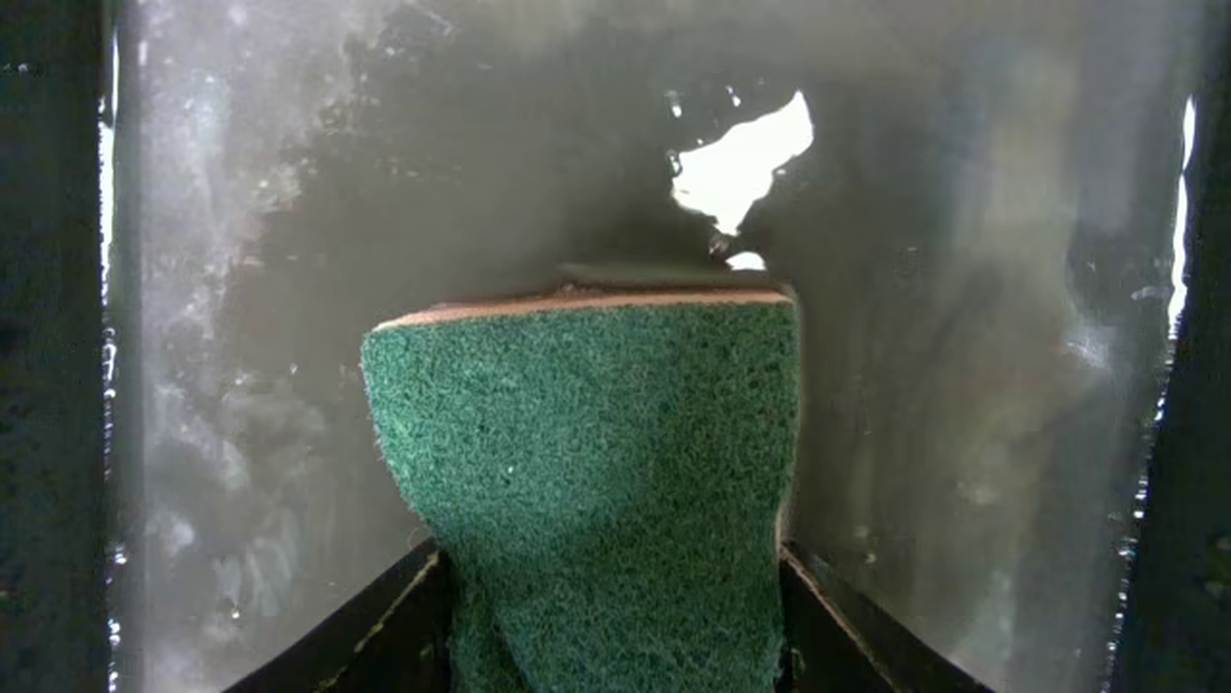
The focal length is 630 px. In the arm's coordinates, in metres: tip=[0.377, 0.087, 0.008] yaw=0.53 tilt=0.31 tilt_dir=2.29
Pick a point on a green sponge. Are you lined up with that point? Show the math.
Green sponge: at (587, 414)
Where the gripper would land: (608, 573)
Error right in the picture ≈ -0.001 m
Error up in the picture ≈ 0.030 m
Picture right, in the arm's axes = (cos(yaw), sin(yaw)) = (cos(0.53), sin(0.53)) = (0.863, 0.506)
Picture up, in the arm's axes = (-sin(yaw), cos(yaw)) = (-0.506, 0.863)
Move = error right × picture right + error up × picture up = -0.001 × (0.863, 0.506) + 0.030 × (-0.506, 0.863) = (-0.016, 0.025) m
New position = tip + move = (0.377, 0.087) + (-0.016, 0.025) = (0.361, 0.112) m
Length of the move = √((-0.016)² + 0.025²) = 0.030 m
Lined up (within 0.02 m)? 0.030 ≥ 0.02, so no
